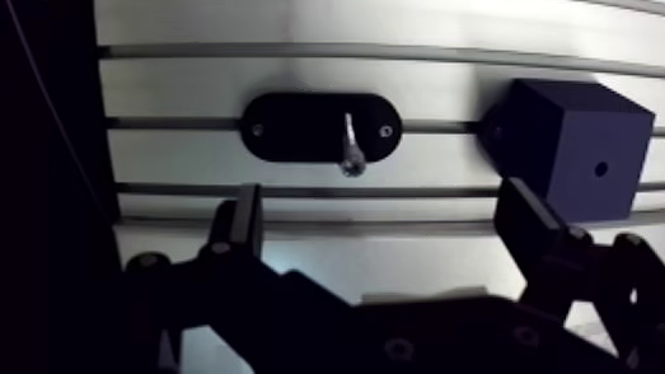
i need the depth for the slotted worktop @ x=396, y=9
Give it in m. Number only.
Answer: 0.293
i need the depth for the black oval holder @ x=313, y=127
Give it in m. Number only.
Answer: 0.305
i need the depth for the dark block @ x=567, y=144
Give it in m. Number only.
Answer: 0.250
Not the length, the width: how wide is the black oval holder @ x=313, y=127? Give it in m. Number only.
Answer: 0.043
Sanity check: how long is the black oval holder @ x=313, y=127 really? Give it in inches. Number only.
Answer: 4.1
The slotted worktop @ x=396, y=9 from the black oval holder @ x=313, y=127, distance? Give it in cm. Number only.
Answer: 9.1
